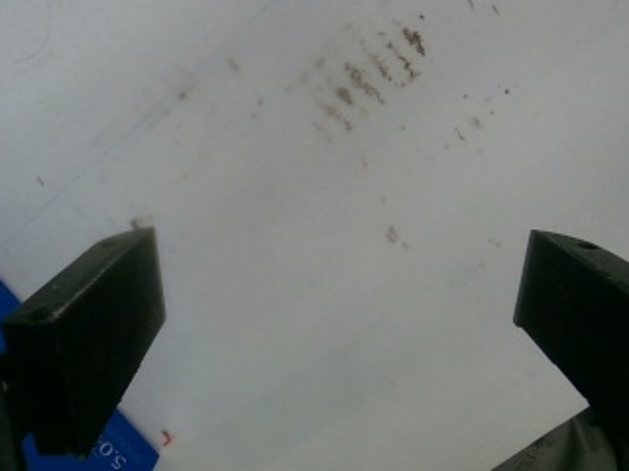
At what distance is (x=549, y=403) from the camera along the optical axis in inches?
10.43

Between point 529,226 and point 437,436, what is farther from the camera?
point 437,436

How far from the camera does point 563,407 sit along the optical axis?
26.6 centimetres

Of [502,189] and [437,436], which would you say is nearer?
[502,189]

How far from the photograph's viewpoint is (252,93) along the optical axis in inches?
8.89

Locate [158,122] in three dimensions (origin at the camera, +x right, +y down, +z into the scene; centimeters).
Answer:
(-8.5, -6.1, 22.7)

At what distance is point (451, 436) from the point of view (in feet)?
0.877

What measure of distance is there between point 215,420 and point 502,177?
0.725ft

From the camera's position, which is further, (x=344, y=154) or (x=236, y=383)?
(x=236, y=383)

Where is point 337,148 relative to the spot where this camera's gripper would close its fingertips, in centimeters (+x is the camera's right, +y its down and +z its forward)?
(0.7, -5.5, 11.9)

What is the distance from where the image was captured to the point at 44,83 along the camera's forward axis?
22.1 centimetres

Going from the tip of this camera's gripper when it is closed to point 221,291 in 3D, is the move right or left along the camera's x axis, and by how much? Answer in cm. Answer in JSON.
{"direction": "left", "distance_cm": 5.9}

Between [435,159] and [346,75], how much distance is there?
6.6 cm

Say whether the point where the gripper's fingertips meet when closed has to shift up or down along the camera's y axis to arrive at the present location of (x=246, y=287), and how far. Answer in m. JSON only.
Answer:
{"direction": "down", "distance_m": 0.022}

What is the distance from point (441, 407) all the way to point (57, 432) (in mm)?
241

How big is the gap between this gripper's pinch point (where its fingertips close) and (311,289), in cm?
13.5

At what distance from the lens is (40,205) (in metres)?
0.232

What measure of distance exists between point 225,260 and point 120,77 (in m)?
0.113

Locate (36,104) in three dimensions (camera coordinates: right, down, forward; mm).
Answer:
(-150, -71, 223)

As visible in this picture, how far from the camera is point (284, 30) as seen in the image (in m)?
0.221

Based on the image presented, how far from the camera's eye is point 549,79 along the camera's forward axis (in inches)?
9.04

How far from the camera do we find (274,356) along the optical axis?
0.253m

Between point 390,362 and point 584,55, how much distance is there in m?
0.198

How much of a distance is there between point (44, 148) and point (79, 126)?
0.024 metres

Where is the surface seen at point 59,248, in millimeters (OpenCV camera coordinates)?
(-146, 7, 237)
